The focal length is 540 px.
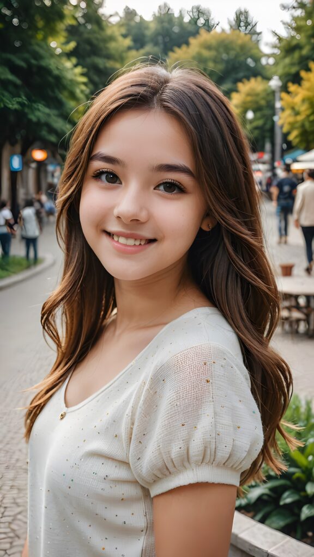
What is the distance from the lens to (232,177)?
108 cm

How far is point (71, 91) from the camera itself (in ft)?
11.1

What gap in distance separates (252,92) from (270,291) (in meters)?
5.35

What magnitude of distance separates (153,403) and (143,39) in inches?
39.4

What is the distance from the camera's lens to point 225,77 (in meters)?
2.23

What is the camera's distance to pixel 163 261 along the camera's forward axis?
3.37 ft

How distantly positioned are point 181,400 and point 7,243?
11.2m

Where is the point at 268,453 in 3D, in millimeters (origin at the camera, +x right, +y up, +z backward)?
(280, -442, -1364)

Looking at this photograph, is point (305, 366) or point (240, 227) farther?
point (305, 366)

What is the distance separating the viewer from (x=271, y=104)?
14602mm

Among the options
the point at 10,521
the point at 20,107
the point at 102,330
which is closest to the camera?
the point at 10,521

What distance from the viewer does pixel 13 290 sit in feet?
10.6

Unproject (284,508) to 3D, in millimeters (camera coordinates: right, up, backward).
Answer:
(550, -992, -2336)

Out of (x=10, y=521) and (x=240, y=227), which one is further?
(x=240, y=227)

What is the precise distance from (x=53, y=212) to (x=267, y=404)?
24.5 m

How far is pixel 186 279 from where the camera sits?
1.23 meters

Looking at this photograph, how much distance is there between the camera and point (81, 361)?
1.33 meters

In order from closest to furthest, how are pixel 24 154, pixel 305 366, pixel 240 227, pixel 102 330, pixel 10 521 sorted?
pixel 10 521 → pixel 240 227 → pixel 102 330 → pixel 24 154 → pixel 305 366

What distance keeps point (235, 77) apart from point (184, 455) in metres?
1.91

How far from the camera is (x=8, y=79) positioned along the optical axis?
173cm

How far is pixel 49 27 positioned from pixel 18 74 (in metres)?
0.41

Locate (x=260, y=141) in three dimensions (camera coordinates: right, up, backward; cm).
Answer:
(468, 623, -2456)

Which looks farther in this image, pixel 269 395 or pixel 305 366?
pixel 305 366
